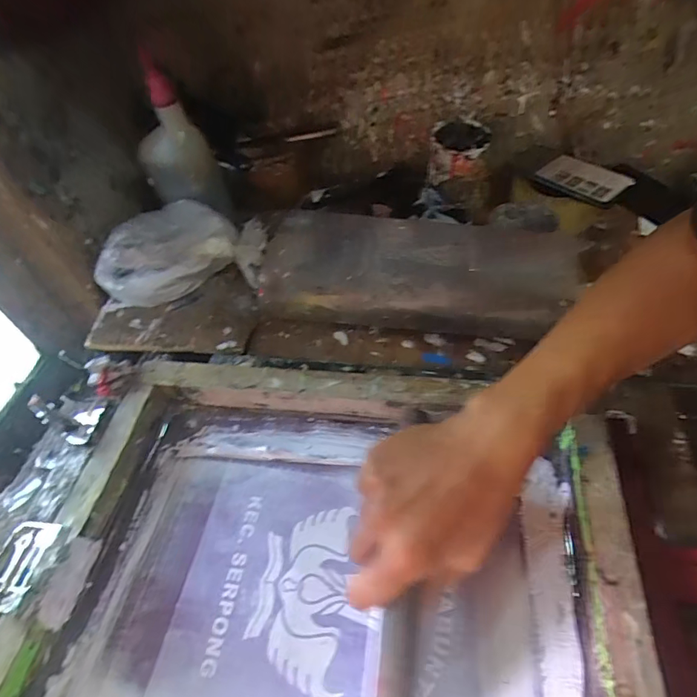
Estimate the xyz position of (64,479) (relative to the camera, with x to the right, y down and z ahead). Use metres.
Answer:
(-0.254, 0.117, 0.396)

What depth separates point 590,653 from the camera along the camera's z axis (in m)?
0.310

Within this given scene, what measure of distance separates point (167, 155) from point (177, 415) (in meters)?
0.340

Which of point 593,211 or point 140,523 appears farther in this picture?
point 593,211

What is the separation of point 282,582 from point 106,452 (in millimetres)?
203

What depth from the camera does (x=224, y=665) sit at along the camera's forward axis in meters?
0.334

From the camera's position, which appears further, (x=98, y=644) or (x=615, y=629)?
(x=98, y=644)

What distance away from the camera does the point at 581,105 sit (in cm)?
63.2

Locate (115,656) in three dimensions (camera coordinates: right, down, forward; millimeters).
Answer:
(-180, 238, 343)

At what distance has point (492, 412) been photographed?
0.282 m

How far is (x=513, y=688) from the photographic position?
1.016ft

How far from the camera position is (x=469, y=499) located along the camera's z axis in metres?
0.260

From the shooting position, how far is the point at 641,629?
290mm

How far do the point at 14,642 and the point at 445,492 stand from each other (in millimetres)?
335

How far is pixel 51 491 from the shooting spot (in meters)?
0.390

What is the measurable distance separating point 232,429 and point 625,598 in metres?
0.358

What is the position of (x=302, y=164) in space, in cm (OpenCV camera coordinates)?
(-7.1, -28.7, 69.0)

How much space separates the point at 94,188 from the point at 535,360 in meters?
0.615

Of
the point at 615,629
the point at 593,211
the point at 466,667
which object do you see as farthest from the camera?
the point at 593,211

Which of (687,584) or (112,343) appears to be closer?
(687,584)

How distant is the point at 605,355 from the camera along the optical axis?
0.962ft

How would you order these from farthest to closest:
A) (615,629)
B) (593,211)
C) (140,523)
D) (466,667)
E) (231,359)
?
(593,211) > (231,359) > (140,523) > (466,667) > (615,629)

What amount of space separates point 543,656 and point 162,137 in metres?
0.663
